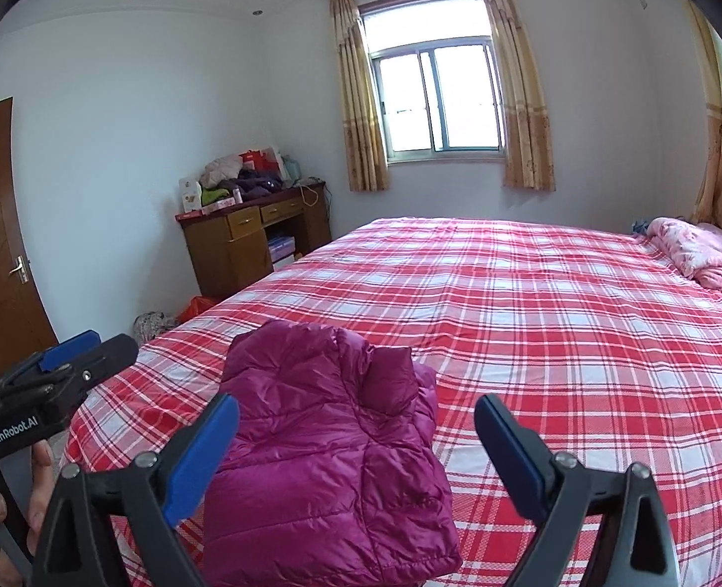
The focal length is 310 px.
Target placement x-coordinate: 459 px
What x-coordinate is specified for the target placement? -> 459 px
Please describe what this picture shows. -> The picture shows a bedroom with a folded purple quilted item on a large bed covered in red and white plaid fabric, with open gripper jaws in the foreground and a cluttered desk and a curtained window behind.
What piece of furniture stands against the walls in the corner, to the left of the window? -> A wooden desk
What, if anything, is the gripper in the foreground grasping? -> The gripper does not appear to be grasping anything, as its jaws are open.
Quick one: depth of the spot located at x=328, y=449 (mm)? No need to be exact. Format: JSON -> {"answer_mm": 213}
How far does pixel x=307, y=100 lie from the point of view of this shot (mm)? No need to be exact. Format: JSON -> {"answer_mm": 2131}
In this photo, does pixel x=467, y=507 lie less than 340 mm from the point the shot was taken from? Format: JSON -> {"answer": true}
